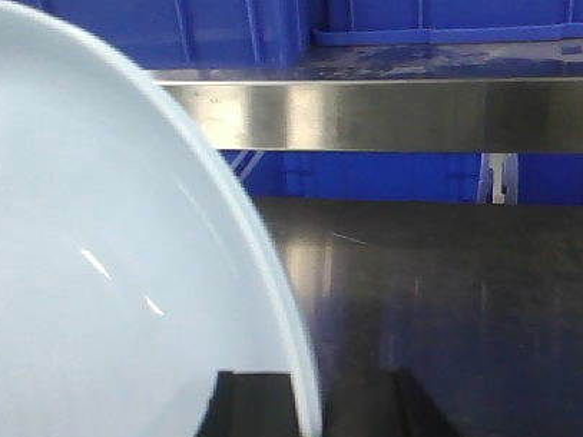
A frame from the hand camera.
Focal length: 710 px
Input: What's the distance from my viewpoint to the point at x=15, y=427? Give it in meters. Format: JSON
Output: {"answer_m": 0.155}
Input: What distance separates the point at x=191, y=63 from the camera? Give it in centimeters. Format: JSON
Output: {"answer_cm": 65.8}
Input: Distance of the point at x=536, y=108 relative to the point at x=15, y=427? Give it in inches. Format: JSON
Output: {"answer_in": 17.7}
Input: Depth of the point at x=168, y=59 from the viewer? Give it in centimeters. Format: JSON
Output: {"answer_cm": 66.5}
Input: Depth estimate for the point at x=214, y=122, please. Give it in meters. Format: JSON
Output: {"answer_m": 0.596}
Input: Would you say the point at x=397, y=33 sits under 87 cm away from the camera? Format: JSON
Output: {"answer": true}
